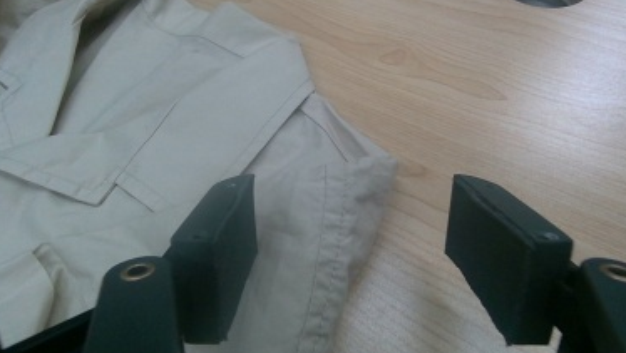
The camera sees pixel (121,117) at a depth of 17.0 centimetres.
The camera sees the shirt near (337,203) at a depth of 10.4 centimetres.
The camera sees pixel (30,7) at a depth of 23.8 centimetres.
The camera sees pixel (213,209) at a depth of 7.9 centimetres.
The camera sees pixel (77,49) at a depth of 20.3 centimetres.
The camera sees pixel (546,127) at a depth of 15.5 centimetres.
